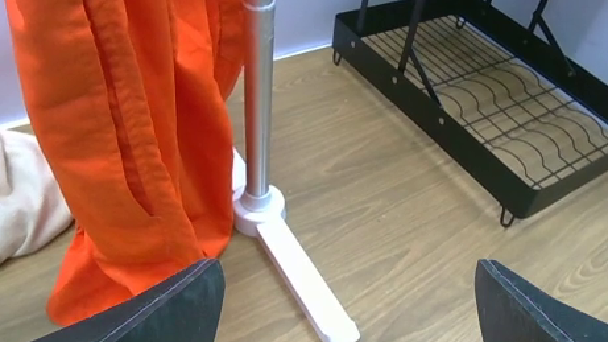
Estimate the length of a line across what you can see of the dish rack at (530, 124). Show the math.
True size ≈ 40.0 cm
Edges: (334, 31), (601, 82)
Size in the image = √((601 − 334)² + (82 − 31)²) = 272 px
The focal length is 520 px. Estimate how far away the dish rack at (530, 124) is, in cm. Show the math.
Distance from the camera = focal length × true size ÷ size in the image = 520 × 40.0 ÷ 272 = 76.5 cm
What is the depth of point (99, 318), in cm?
9.8
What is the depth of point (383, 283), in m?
0.54
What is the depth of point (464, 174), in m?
0.67
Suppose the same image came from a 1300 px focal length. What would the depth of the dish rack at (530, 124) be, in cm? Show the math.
Distance from the camera = focal length × true size ÷ size in the image = 1300 × 40.0 ÷ 272 = 191.2 cm
